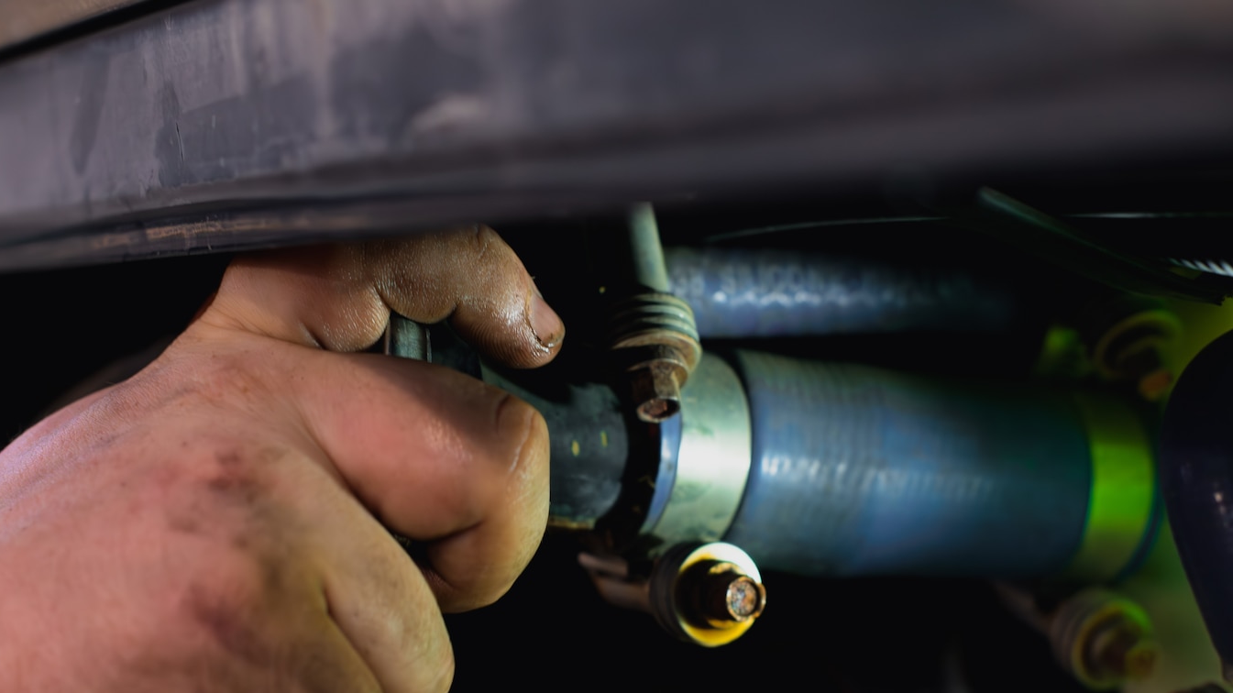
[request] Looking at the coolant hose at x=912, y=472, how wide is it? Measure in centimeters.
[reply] 4.0 cm
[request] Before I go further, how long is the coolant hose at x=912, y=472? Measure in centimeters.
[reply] 10.0 cm
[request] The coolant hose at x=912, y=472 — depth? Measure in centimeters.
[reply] 26.4 cm
